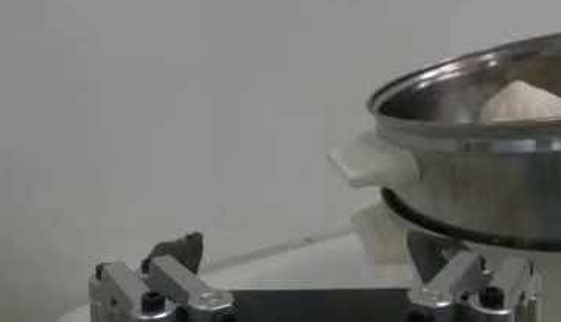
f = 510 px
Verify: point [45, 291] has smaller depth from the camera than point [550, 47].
no
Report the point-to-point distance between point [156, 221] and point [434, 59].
42.2 cm
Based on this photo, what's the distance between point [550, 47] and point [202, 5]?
38.6 cm
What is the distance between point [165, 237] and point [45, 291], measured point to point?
17.7 cm
